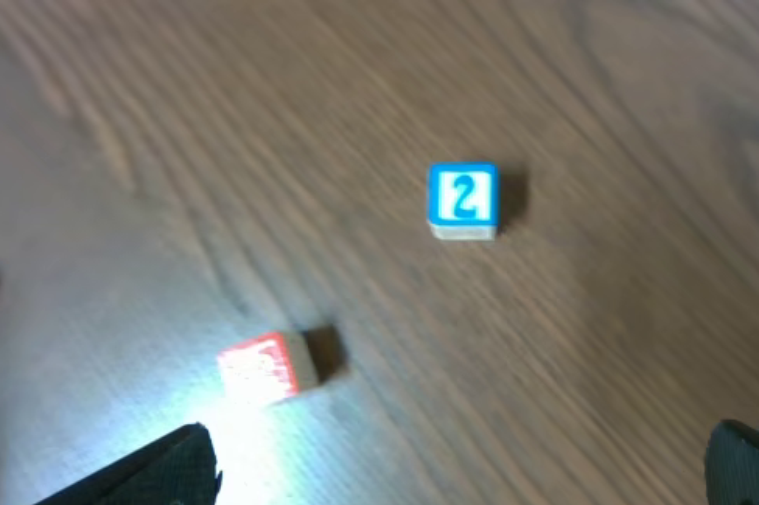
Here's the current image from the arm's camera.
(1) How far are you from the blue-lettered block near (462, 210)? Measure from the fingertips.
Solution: It's 5.9 inches.
